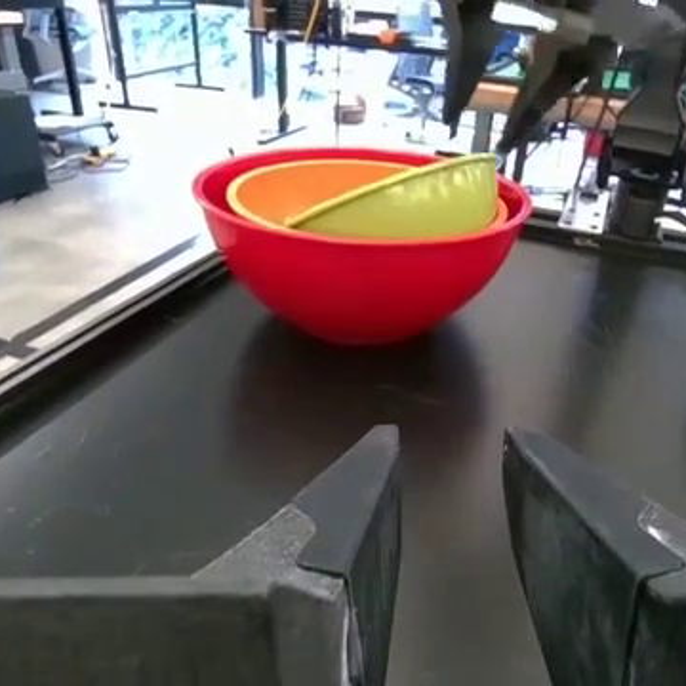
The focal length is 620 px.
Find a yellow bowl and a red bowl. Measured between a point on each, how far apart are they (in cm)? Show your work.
Yellow bowl: at (433, 201), depth ≈ 41.3 cm
Red bowl: at (364, 292), depth ≈ 40.0 cm
Gap in the image plane ≈ 7.7 cm
Depth gap = 41.3 − 40.0 = 1.3 cm
Total distance = √(gap in the image plane² + depth gap²) = √(7.7² + 1.3²) = 7.8 cm
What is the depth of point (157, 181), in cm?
340.6
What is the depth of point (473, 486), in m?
0.35
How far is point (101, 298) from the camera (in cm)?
208.0
